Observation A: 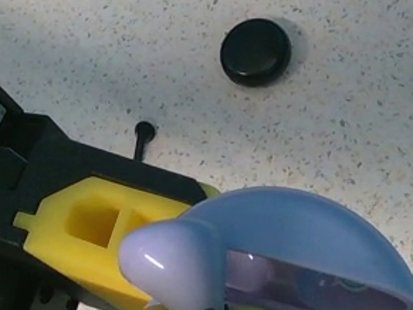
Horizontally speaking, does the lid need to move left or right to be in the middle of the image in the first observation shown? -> Left
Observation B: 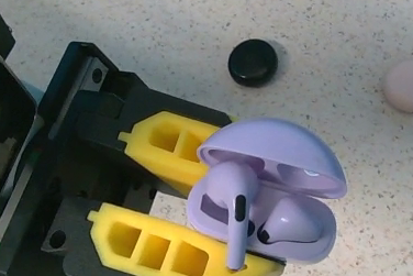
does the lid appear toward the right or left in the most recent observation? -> Right
